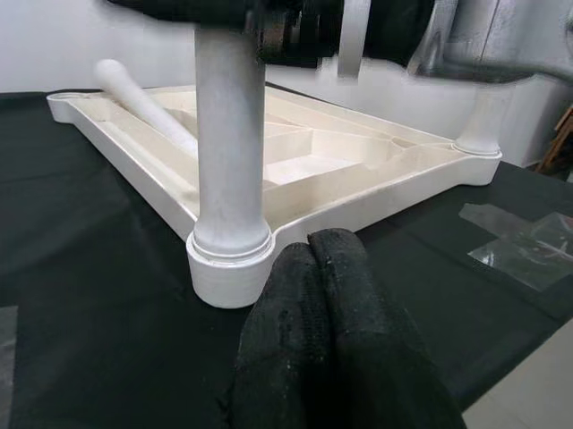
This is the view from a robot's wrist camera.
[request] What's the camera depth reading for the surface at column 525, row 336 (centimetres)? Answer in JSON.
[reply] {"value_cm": 23.8}
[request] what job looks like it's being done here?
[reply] it looks like a small white table or stand is being put together by fitting legs into its corners.
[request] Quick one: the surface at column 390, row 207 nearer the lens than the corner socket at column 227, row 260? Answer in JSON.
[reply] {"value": false}
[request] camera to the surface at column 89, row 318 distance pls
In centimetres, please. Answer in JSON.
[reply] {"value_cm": 22.6}
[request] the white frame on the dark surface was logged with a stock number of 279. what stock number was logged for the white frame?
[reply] the white frame's stock number is 279.
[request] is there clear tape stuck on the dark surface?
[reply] yes, there is
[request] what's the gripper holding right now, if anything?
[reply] it doesn't seem to be holding anything, its dark fingers are closed together.
